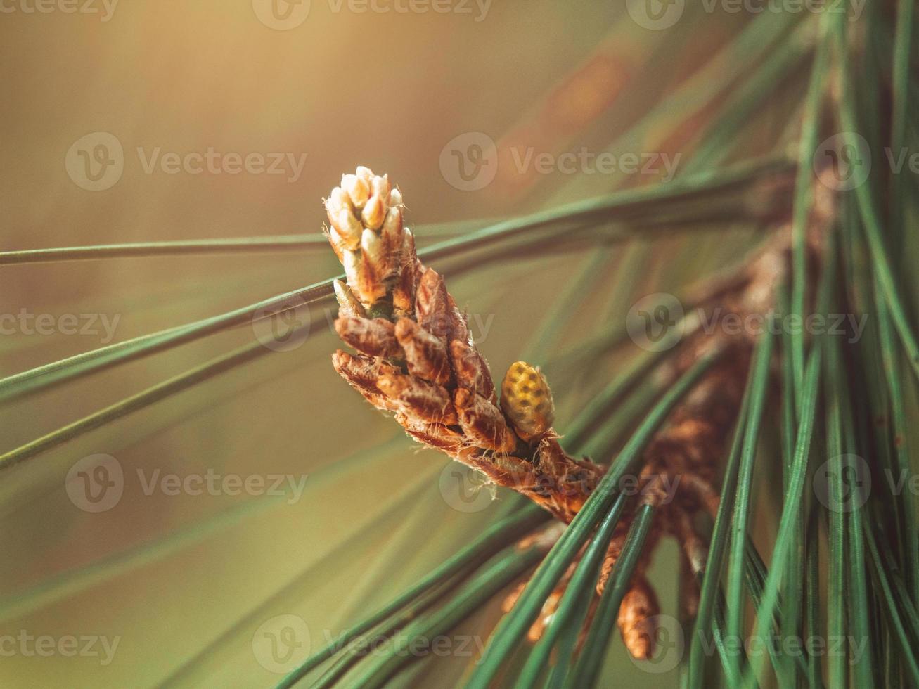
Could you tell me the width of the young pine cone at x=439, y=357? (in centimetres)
1.1 centimetres.

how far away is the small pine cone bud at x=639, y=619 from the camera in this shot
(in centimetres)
10.3 centimetres.

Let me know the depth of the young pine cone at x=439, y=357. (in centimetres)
8.6 centimetres.

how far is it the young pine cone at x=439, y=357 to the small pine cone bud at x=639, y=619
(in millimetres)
41 millimetres.

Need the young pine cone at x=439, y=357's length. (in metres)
0.038 metres.

